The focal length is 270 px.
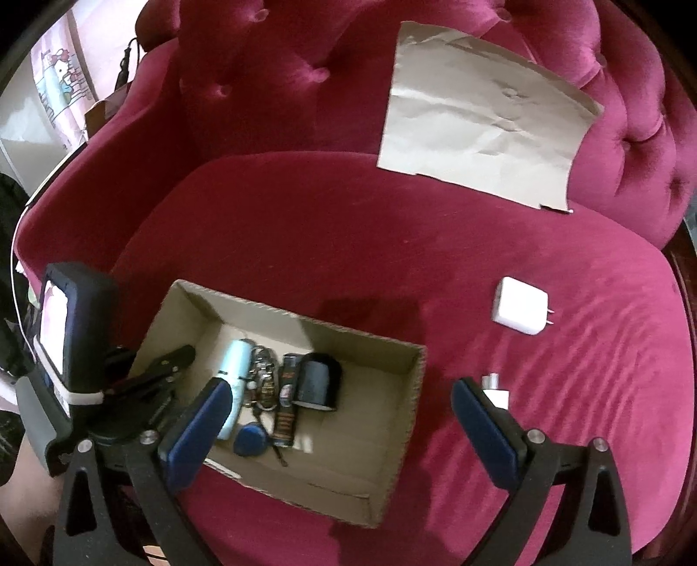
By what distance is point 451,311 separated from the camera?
24.2 cm

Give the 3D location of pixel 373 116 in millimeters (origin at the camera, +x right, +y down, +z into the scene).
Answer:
(42, -279, 331)

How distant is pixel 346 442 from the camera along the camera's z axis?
194mm

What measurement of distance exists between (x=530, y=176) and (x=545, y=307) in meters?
0.232

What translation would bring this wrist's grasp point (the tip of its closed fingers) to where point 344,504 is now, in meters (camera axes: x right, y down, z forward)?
(-0.002, 0.101, 0.014)

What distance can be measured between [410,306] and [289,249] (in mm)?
144

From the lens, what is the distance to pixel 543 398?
191 mm

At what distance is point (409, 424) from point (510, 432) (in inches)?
3.05

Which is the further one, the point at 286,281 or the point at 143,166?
the point at 143,166

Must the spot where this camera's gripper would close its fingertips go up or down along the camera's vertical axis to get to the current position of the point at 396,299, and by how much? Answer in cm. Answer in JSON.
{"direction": "up", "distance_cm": 3.8}

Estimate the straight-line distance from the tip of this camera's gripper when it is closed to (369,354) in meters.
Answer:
0.068

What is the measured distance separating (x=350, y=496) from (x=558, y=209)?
1.459 feet

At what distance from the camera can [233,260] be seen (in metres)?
0.291

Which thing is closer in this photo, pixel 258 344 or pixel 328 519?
pixel 328 519

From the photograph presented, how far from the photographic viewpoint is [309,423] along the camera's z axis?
0.665 feet

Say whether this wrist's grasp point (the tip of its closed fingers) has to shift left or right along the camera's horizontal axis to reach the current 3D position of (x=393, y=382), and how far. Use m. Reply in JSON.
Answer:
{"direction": "right", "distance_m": 0.039}

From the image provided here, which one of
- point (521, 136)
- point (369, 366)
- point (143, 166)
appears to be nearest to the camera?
point (369, 366)

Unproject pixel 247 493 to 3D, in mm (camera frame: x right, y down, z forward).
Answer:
(-84, 167, 176)

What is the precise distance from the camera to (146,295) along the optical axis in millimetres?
280

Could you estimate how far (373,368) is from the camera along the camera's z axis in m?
0.220

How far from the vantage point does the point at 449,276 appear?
258mm

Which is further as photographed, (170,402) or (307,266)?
(307,266)

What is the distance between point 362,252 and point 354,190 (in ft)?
0.350

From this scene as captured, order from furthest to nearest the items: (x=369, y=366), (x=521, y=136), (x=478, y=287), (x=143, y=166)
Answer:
(x=143, y=166), (x=521, y=136), (x=478, y=287), (x=369, y=366)

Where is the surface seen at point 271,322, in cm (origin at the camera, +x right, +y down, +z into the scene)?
(-5.8, 1.7, 20.3)

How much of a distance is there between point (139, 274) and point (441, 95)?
49.3 cm

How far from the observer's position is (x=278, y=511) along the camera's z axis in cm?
16.9
